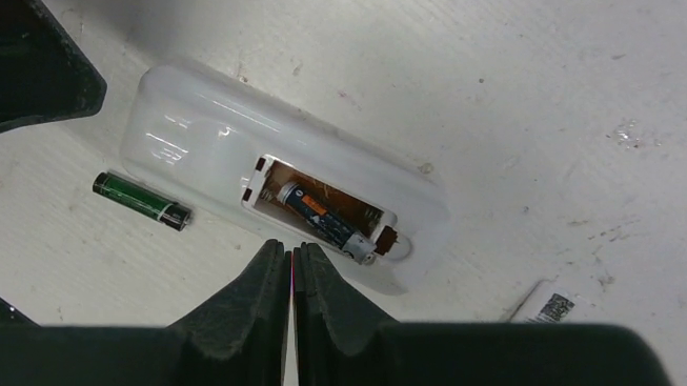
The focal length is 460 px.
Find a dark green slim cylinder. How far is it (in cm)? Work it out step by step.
Pixel: (118, 189)
Edges: (96, 179), (188, 221)
Size in the image = sqrt((188 - 96)**2 + (221 - 179)**2) = 101 px
Real size ~ 4.4 cm
Depth = focal length * real size / size in the image = 460 * 4.4 / 101 = 20.0 cm
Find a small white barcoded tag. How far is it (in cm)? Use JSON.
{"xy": [549, 305], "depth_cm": 19.4}
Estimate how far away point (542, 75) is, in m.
0.167
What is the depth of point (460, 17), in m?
0.165
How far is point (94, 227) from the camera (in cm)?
21.5
